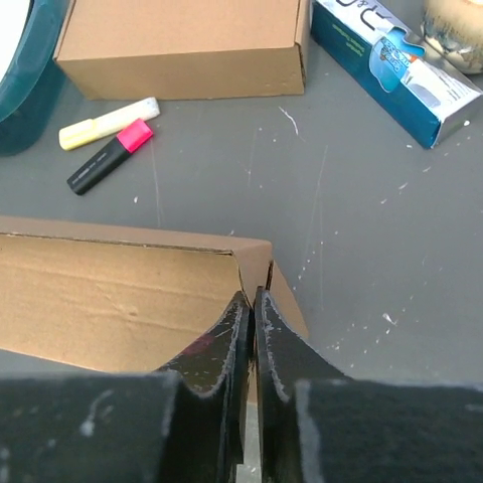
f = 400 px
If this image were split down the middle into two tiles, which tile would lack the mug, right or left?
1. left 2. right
1.
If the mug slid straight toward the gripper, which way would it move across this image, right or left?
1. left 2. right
1.
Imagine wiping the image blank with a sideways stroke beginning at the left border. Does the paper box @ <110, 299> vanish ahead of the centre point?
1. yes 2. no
1.
